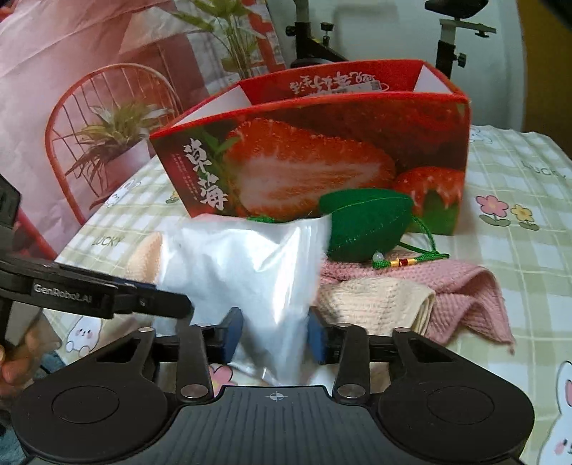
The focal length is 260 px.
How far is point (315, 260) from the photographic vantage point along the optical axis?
144mm

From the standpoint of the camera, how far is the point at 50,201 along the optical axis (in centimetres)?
49.2

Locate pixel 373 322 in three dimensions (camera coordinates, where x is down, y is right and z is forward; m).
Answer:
(0.042, 0.058, 0.144)

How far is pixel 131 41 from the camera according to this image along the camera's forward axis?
48.2 centimetres

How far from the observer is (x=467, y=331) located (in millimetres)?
143

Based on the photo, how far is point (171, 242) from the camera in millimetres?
193

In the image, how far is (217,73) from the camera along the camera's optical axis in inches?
28.82

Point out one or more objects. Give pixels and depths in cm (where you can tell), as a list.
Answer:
- cream knitted cloth (379, 299): 15.1 cm
- pink knitted cloth (464, 293): 14.6 cm
- red wire chair (88, 103)
- white plastic pouch (242, 264): 15.7 cm
- green felt leaf charm (364, 221): 17.4 cm
- red strawberry-print box (321, 161): 21.1 cm

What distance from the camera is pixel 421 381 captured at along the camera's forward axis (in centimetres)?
5.3

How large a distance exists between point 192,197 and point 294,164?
0.14m

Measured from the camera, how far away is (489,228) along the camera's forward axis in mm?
198

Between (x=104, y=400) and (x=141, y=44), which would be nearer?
(x=104, y=400)

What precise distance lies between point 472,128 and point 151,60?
2.642 feet

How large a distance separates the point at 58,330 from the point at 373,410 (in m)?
0.40

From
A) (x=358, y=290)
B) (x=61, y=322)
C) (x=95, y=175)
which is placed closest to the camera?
(x=358, y=290)

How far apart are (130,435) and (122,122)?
0.76 metres

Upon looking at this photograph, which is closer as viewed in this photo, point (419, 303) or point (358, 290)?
point (419, 303)

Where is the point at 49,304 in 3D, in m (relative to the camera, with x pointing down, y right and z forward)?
(0.030, -0.126, 0.109)
